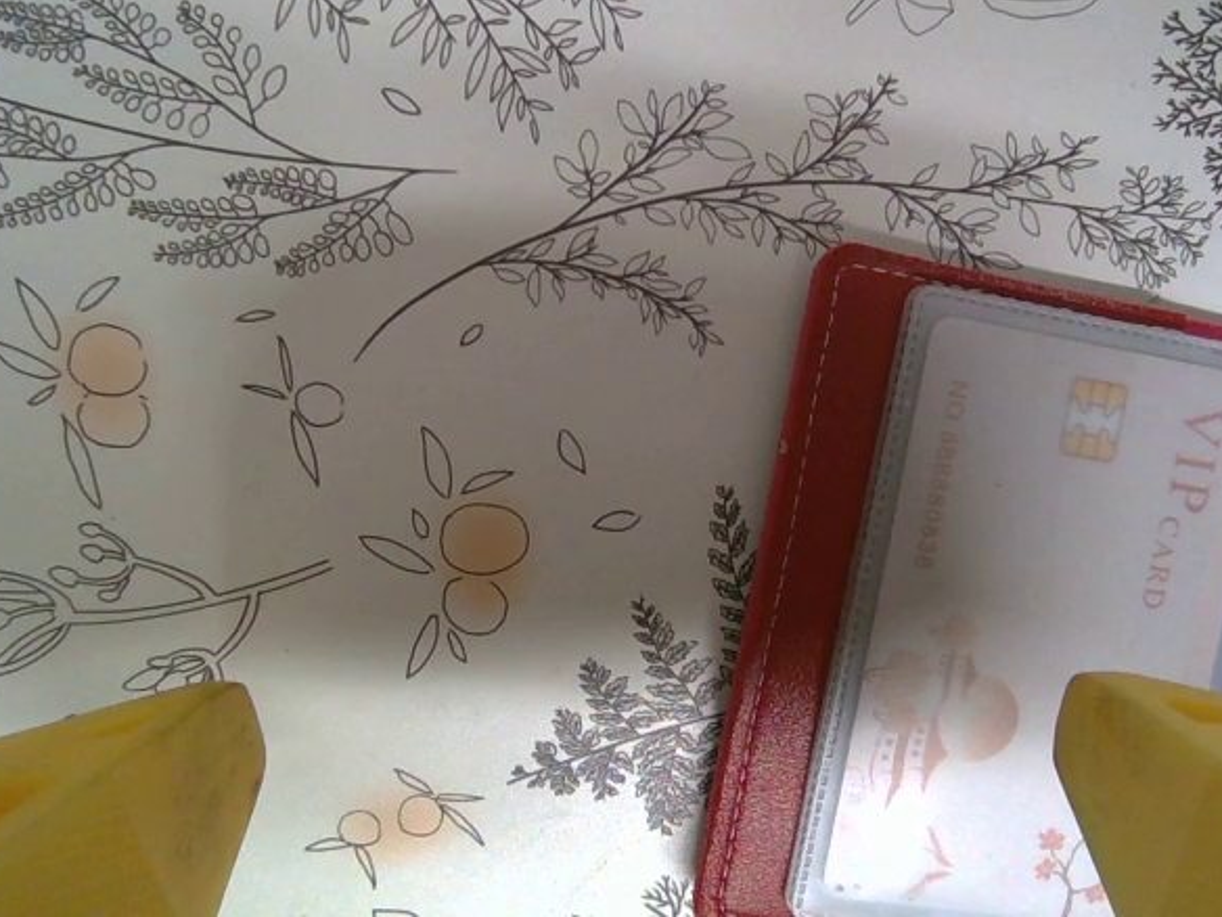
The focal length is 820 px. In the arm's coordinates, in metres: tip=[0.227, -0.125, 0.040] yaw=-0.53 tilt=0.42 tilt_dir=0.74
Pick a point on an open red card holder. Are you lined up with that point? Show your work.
Open red card holder: pixel (777, 604)
Spot straight below the gripper: (636, 633)
Gap right in the picture ≈ 0.020 m
Gap up in the picture ≈ 0.005 m
Picture right, in the arm's axes = (cos(yaw), sin(yaw)) = (cos(-0.53), sin(-0.53)) = (0.863, -0.506)
Picture up, in the arm's axes = (-sin(yaw), cos(yaw)) = (0.506, 0.863)
Move = gap right × picture right + gap up × picture up = 0.020 × (0.863, -0.506) + 0.005 × (0.506, 0.863) = (0.020, -0.006) m
Target = tip + move = (0.227, -0.125) + (0.020, -0.006) = (0.247, -0.131) m
Distance to move = √(0.020² + (-0.006)²) = 0.021 m
Lined up (within 0.02 m)? 0.021 ≥ 0.02, so no
